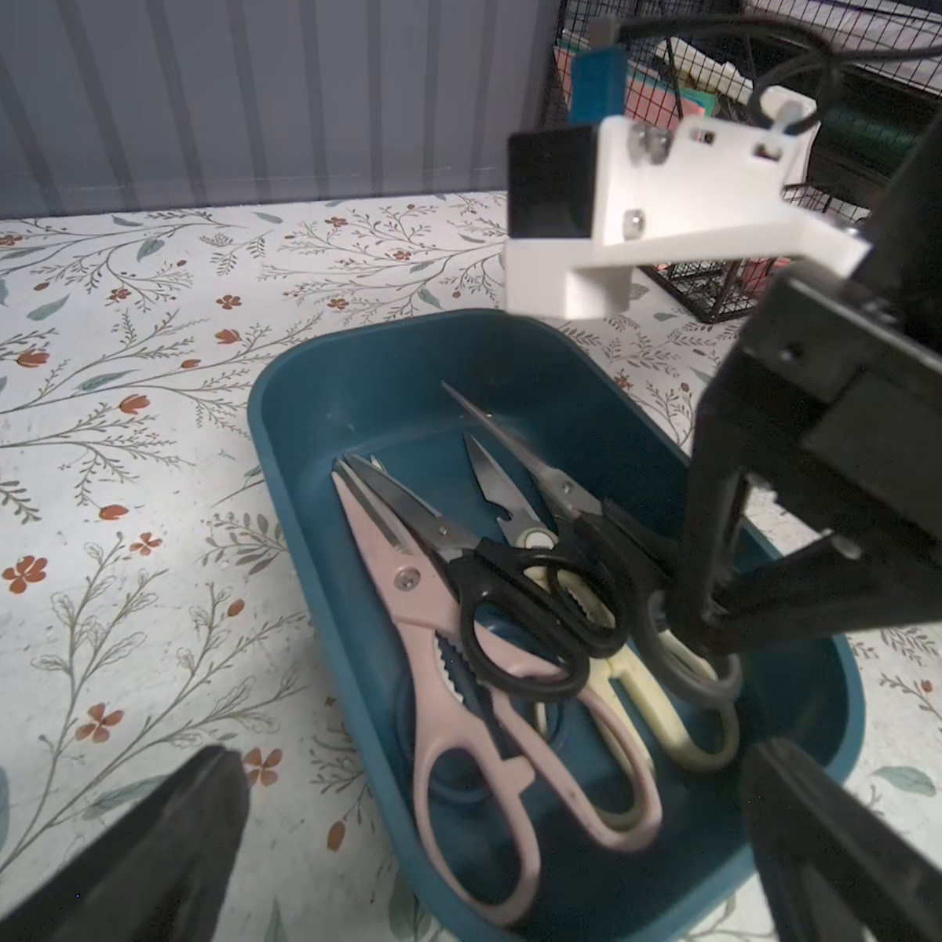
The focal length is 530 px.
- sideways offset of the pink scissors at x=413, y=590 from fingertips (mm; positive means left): +32
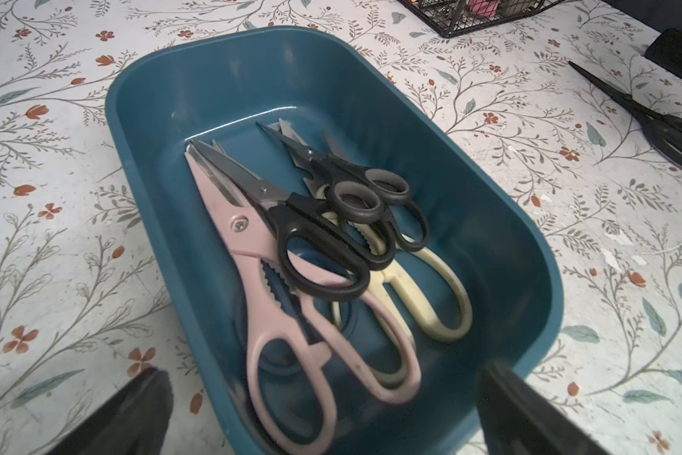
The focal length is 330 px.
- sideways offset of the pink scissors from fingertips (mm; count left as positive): +42
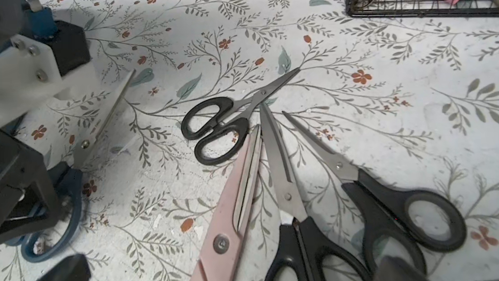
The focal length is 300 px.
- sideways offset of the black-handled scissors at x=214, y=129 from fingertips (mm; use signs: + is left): +21
